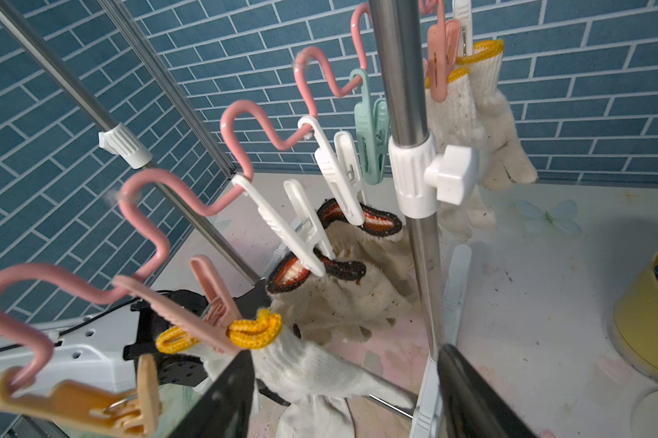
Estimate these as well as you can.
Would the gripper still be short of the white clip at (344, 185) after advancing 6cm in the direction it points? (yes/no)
Yes
